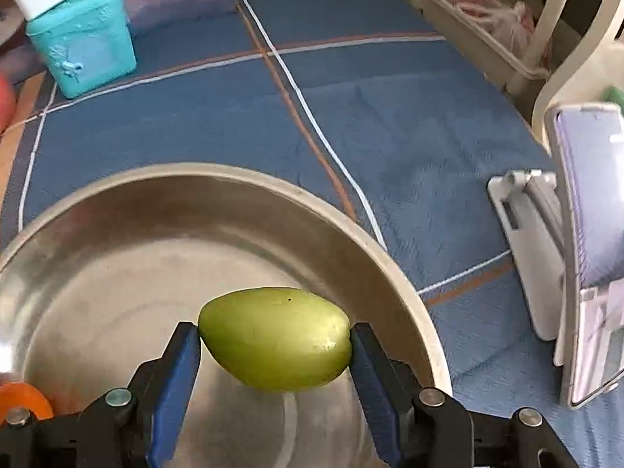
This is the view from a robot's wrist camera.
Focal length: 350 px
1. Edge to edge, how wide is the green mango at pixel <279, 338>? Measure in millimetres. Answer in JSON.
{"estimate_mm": 34}
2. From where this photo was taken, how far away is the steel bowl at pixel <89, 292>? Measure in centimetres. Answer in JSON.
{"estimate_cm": 16.7}
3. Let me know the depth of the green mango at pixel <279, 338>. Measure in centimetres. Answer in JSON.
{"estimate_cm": 10.5}
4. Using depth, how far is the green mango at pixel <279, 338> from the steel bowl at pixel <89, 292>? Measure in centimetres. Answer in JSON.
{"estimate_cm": 11.7}
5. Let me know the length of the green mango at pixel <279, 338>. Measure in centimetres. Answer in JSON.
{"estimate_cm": 5.0}
